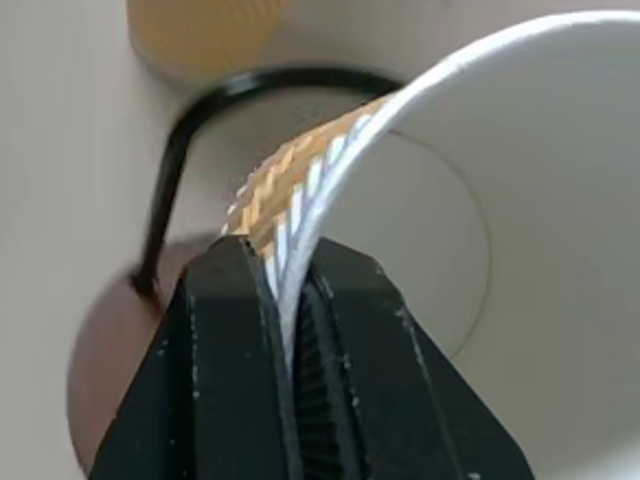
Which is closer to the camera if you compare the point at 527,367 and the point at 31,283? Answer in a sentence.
The nearer one is the point at 527,367.
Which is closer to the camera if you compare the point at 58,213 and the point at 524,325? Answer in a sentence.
The nearer one is the point at 524,325.
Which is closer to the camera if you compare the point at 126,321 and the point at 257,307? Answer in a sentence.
The nearer one is the point at 257,307.
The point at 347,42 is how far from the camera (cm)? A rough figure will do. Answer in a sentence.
The camera is 35 centimeters from the point at 347,42.
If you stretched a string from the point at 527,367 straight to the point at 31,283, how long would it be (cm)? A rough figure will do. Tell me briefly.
Somewhere around 18 centimeters.
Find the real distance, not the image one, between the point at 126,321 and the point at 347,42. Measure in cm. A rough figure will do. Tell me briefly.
Just about 15 centimeters.
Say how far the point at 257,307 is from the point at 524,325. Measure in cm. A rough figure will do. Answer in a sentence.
That's roughly 9 centimeters.
